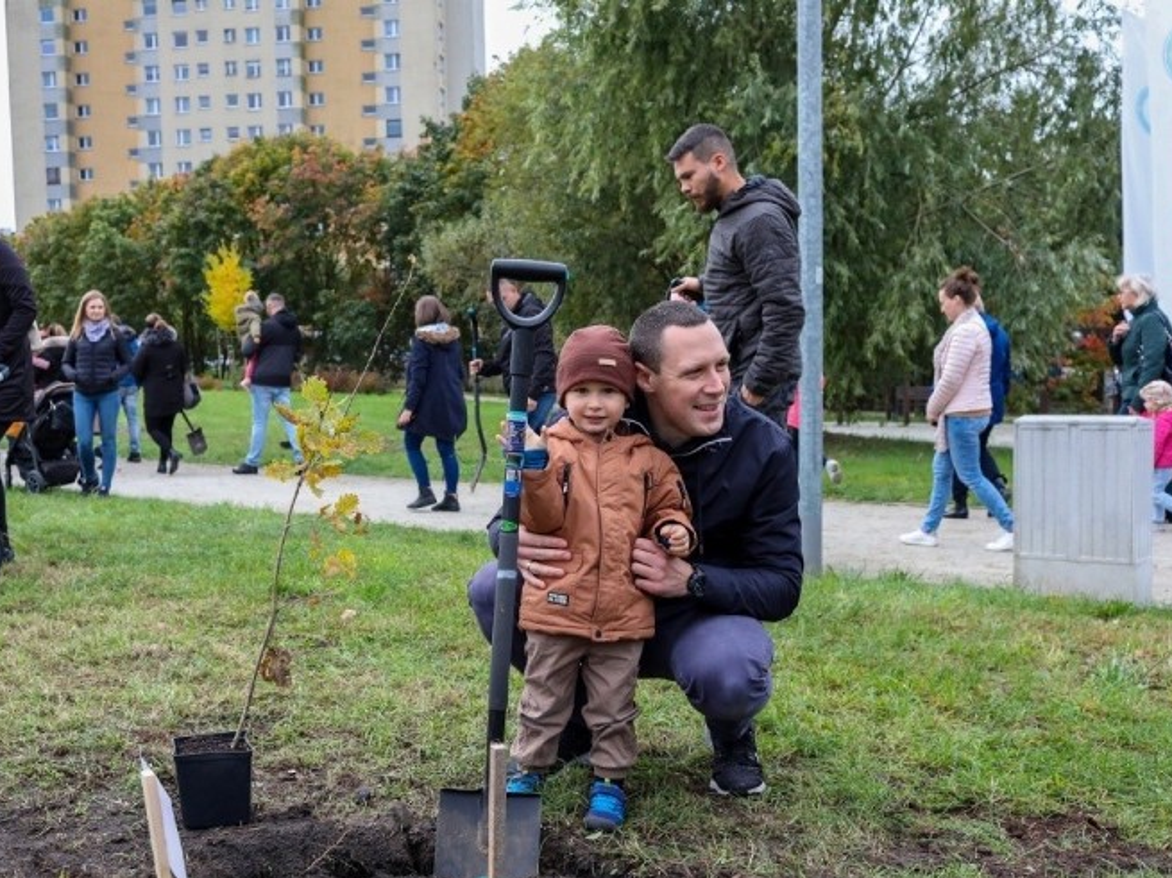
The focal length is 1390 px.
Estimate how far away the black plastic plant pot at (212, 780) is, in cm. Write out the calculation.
Edge pixels: (211, 733), (211, 829)
True span ≈ 26.1 cm
Span in pixels = 829 - 733 = 96 px
Depth = focal length × true span / span in pixels = 1390 × 26.1 / 96 = 377.9 cm
